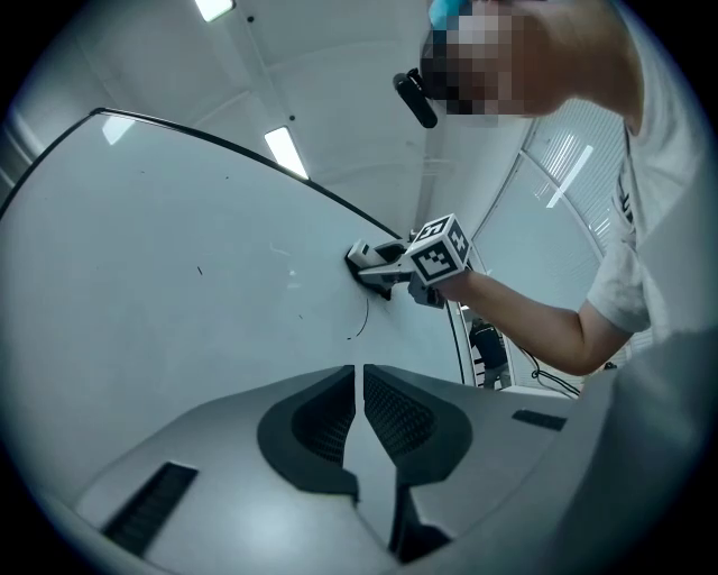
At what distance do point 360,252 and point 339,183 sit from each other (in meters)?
2.073

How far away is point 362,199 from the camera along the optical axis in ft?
7.379

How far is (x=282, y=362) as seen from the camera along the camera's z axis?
181mm

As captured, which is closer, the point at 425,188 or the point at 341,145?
the point at 341,145

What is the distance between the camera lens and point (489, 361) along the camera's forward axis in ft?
6.165

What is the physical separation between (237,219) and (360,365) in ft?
0.944

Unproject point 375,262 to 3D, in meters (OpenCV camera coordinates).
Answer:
(0.033, -0.050, 0.341)

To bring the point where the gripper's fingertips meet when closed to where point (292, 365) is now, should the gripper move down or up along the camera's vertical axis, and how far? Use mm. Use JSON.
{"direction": "down", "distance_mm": 43}

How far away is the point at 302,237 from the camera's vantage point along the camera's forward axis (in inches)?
10.65

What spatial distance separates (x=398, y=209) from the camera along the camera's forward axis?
8.121 feet

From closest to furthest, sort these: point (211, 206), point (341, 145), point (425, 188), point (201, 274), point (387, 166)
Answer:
point (201, 274) → point (211, 206) → point (341, 145) → point (387, 166) → point (425, 188)

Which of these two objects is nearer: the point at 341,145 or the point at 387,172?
the point at 341,145

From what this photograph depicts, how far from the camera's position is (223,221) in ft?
0.603

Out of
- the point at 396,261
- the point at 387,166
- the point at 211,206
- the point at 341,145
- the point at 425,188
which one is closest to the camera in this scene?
the point at 211,206

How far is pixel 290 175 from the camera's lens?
0.297 metres

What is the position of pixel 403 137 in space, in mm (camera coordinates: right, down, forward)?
(484, -1632, 1468)

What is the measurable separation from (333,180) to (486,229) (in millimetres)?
1804

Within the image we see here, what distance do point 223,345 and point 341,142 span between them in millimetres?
2075

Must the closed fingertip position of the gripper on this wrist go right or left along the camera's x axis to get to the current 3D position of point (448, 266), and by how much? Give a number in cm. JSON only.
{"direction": "right", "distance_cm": 12.2}

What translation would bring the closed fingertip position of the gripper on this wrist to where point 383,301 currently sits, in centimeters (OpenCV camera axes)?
(4.4, -2.1, 25.0)

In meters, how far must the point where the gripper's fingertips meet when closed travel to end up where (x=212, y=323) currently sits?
0.166

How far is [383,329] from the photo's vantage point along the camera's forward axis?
328mm

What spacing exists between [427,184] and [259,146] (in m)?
2.173

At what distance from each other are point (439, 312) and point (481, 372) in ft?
7.819

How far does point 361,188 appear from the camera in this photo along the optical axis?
2.067 m

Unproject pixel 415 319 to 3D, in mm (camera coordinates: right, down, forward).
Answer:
(150, 87, 432)

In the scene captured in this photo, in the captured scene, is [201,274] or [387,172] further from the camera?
[387,172]
